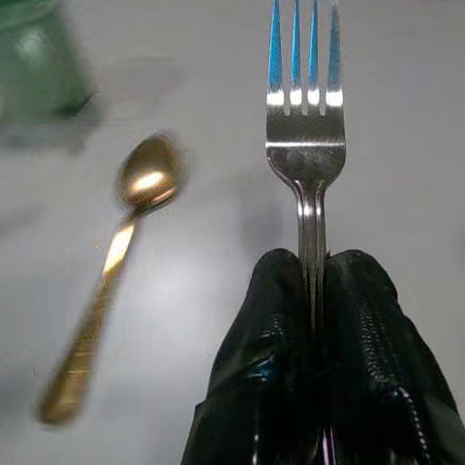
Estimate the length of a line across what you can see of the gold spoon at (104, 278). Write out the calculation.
Real size ≈ 17.7 cm
Edge pixels: (41, 420), (167, 138)
Size in pixels = √((167 − 41)² + (420 − 138)²) = 309 px
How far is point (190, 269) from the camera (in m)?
0.214
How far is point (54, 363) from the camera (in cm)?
17.9
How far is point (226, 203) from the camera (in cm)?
24.7
